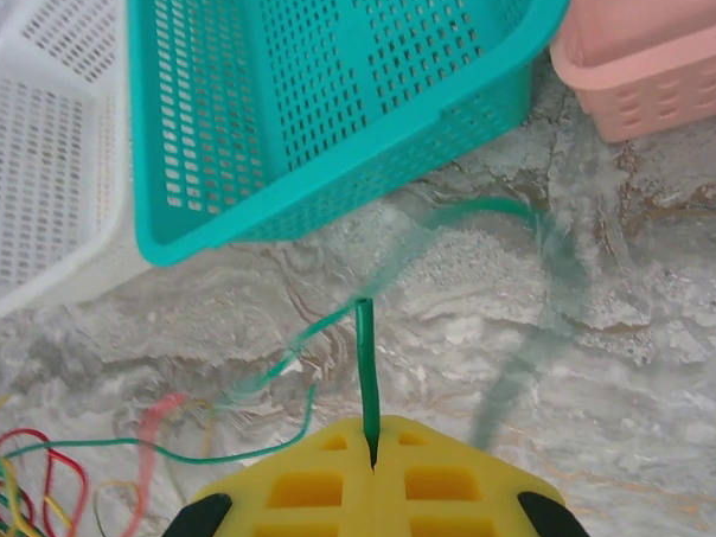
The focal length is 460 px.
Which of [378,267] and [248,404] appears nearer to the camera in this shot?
[378,267]

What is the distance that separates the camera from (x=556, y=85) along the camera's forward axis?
10.40 inches

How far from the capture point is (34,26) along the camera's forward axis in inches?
20.25

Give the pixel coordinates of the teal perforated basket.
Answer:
[343, 178]

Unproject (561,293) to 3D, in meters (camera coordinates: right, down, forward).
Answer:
(0.107, 0.013, 0.241)

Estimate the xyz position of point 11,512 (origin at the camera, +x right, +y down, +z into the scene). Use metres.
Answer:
(-0.370, 0.261, 0.499)

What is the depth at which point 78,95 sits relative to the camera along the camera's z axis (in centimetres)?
57.2

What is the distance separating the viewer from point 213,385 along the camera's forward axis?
37.4cm

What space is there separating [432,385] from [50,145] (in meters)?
0.515

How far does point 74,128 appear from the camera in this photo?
0.555m

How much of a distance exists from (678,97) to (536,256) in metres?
0.097

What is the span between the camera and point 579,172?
0.248 meters

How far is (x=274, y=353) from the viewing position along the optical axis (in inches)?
13.58

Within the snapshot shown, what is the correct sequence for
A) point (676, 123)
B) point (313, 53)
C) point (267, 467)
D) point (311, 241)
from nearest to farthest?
point (267, 467) < point (676, 123) < point (311, 241) < point (313, 53)

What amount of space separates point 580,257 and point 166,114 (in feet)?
0.935

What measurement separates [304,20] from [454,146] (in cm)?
21.7

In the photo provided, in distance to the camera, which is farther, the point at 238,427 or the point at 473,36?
the point at 238,427

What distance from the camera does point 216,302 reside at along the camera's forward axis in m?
0.392
